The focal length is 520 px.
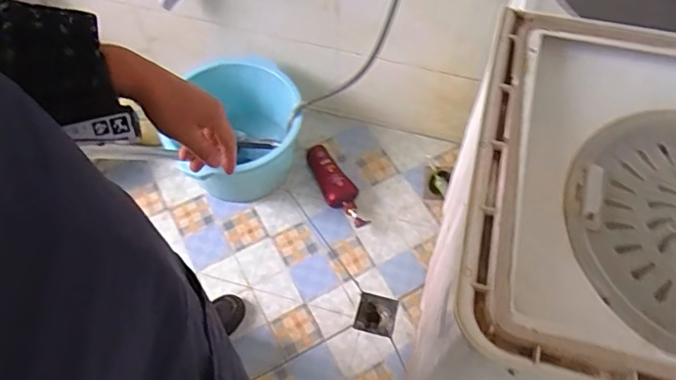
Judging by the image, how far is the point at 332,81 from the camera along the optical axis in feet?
4.86

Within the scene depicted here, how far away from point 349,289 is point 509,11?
905mm

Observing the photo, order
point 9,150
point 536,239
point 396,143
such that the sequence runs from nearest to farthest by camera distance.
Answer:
point 9,150 → point 536,239 → point 396,143

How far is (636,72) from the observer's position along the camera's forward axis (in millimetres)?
533

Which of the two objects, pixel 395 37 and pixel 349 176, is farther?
pixel 349 176

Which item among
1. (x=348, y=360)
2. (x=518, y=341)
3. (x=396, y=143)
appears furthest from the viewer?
(x=396, y=143)

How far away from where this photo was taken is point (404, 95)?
146.2 centimetres

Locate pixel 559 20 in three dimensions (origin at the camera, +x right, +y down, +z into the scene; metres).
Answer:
(0.234, -0.180, 0.548)

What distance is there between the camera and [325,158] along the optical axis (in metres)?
1.47

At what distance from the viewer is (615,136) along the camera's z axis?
51.9 centimetres

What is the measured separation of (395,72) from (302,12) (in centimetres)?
29.2

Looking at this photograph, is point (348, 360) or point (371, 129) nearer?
point (348, 360)

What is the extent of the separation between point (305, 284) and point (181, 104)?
35.86 inches

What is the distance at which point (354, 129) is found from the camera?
1612mm

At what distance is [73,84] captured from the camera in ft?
1.38

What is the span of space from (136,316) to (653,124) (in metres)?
0.51

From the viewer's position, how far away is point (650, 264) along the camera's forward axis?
45.3 cm

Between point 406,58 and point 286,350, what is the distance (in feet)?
2.60

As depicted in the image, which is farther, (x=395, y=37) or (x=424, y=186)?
(x=424, y=186)

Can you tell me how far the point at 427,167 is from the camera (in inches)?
57.57

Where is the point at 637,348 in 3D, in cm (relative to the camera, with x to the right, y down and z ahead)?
(22.1, 11.7, 38.2)

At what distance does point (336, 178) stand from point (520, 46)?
0.92m

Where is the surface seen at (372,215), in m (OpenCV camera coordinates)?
(0.097, 0.072, 1.448)
